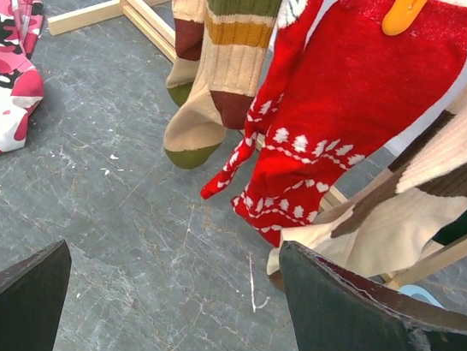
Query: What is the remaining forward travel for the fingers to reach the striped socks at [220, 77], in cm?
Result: 18.5cm.
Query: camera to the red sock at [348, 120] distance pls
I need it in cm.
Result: 22.5cm.
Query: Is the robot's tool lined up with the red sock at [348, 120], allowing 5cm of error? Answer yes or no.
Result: No.
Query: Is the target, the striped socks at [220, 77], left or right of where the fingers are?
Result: Right.
